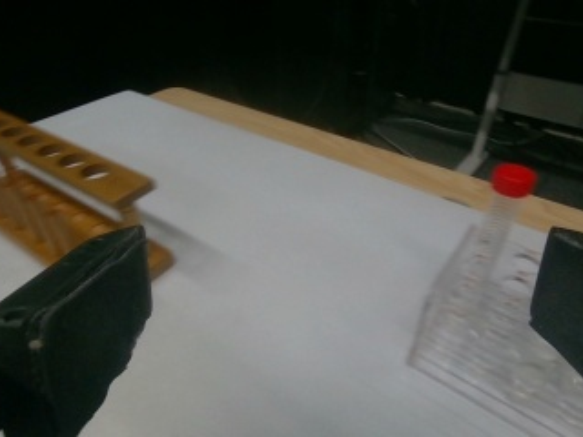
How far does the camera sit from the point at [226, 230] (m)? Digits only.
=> 0.38
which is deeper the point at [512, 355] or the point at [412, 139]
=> point at [412, 139]
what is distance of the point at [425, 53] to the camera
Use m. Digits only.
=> 2.01
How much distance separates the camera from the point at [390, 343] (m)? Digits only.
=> 0.28
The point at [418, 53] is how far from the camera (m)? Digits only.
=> 2.03
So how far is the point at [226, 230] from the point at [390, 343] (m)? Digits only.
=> 0.18
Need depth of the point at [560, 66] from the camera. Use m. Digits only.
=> 1.50
